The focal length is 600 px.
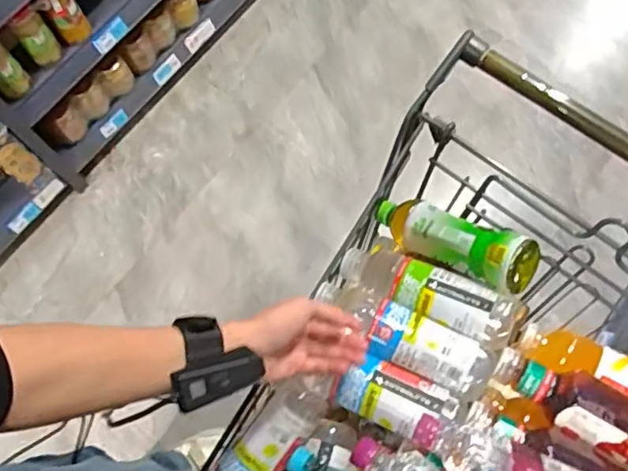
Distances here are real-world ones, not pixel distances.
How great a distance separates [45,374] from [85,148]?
123.8cm

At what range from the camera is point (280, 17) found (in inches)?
70.33

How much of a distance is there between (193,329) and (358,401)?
0.726 feet

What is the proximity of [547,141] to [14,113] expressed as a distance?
1.330 metres

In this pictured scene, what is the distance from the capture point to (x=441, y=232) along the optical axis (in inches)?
27.96

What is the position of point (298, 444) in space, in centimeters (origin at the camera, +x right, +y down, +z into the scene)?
(-1.6, 22.9, 65.9)

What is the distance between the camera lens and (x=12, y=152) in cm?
135.4

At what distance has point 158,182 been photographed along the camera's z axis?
169.1 cm

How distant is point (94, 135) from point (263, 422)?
1138 millimetres

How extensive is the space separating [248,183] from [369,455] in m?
1.100

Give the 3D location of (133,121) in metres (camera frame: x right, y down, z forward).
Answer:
(-0.498, -0.316, 1.666)

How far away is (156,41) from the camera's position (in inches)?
61.60

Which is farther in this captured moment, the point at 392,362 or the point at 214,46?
the point at 214,46

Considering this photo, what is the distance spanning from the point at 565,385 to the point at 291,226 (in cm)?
94.1

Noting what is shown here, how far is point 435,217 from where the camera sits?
0.721 meters

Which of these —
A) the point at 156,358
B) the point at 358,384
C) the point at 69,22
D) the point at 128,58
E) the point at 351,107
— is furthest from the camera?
the point at 351,107

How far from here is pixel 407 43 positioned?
172.0 cm

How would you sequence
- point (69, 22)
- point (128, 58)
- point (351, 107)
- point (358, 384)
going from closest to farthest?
point (358, 384)
point (69, 22)
point (128, 58)
point (351, 107)

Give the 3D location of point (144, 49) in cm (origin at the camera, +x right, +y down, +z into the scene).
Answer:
(-43.1, -47.2, 153.0)

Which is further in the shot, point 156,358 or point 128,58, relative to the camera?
point 128,58

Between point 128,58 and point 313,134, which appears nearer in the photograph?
point 128,58

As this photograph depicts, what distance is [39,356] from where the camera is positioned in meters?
0.419

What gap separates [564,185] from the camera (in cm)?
164.7
